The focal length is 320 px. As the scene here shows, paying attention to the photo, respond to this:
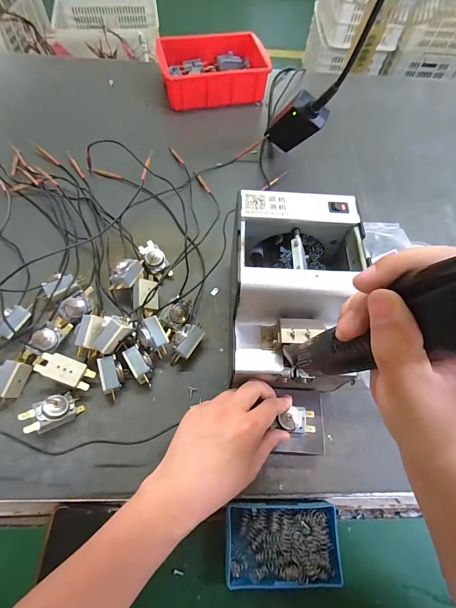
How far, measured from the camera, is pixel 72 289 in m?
0.408

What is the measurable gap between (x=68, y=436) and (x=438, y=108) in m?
0.899

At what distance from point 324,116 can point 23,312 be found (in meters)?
0.473

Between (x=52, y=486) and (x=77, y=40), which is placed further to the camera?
(x=77, y=40)

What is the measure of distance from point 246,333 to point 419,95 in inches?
27.91

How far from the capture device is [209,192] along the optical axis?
51.5 cm

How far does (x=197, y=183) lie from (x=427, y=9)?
1.648 m

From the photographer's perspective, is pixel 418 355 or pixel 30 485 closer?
pixel 418 355

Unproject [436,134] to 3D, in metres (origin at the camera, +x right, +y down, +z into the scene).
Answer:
(0.408, -0.333, 0.621)

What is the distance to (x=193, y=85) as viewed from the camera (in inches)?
22.55

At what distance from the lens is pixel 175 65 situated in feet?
2.088

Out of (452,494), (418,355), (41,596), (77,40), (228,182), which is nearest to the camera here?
(418,355)

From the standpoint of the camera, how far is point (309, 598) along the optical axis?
32.5cm

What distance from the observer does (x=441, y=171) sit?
0.557 meters

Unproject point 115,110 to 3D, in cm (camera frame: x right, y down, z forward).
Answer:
(-22.7, -39.2, 64.0)

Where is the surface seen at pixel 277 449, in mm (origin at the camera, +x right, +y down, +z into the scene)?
(53, 154, 336)

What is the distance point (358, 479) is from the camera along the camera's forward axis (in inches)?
13.60

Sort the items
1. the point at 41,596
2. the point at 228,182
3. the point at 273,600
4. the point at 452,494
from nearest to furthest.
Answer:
the point at 452,494 → the point at 41,596 → the point at 273,600 → the point at 228,182

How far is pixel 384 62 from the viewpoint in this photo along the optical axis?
158.9cm

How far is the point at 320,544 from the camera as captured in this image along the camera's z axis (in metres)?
0.326

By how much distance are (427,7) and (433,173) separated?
141.9 centimetres

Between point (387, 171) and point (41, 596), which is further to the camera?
point (387, 171)

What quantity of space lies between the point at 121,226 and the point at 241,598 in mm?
461
